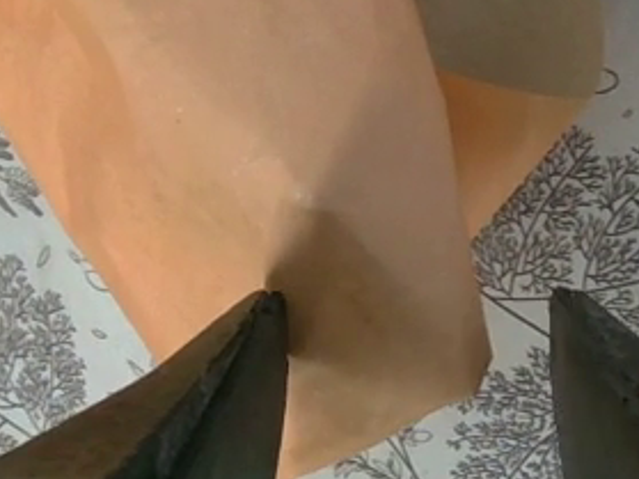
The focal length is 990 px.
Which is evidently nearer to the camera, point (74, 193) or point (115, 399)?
point (115, 399)

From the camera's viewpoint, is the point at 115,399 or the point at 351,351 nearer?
the point at 115,399

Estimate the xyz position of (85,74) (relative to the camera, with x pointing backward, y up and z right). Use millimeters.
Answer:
(-167, 27, -38)

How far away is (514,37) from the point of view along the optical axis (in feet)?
0.562

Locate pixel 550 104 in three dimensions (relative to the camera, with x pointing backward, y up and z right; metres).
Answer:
(-0.170, 0.024, 0.041)

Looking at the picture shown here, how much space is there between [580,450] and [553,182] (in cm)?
6.7

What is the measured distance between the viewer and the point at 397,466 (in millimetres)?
210

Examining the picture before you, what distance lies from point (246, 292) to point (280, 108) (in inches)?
1.15

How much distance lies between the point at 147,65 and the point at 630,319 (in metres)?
0.094

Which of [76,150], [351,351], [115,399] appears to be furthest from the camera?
[76,150]

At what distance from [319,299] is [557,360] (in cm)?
3.5

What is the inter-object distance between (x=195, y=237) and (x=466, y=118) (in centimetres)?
5.2

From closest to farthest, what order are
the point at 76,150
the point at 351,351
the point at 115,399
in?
the point at 115,399, the point at 351,351, the point at 76,150

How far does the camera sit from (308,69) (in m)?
0.136

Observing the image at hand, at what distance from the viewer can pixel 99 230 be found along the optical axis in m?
0.182

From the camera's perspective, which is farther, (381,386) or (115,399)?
(381,386)

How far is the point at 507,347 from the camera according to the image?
7.44 inches

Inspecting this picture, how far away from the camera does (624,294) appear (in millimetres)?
173

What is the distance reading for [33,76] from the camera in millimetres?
179

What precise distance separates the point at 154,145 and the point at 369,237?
0.034m

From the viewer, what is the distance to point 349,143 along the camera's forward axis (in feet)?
0.447

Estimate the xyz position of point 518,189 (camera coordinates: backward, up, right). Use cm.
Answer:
(-18.1, 0.9, 3.7)

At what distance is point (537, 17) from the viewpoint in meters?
0.169
